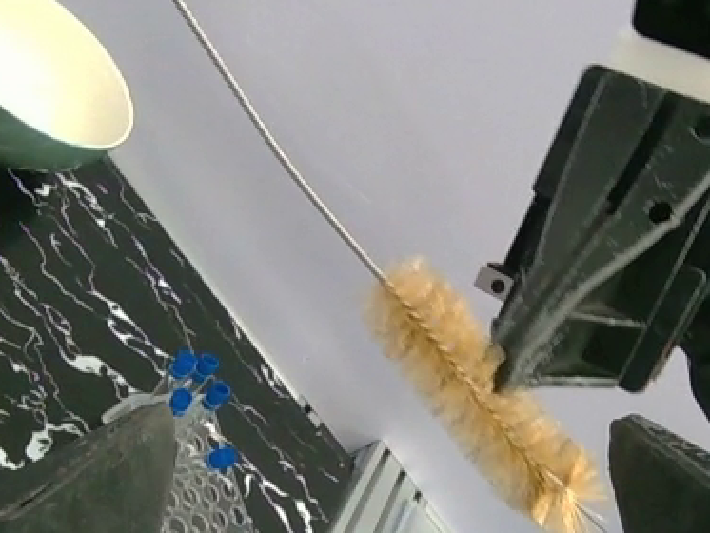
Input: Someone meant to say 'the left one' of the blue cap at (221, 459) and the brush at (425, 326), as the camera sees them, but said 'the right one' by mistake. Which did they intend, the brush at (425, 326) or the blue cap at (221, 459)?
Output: the blue cap
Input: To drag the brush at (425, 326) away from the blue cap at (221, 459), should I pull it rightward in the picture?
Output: yes
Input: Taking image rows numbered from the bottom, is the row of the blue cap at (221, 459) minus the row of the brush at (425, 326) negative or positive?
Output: negative
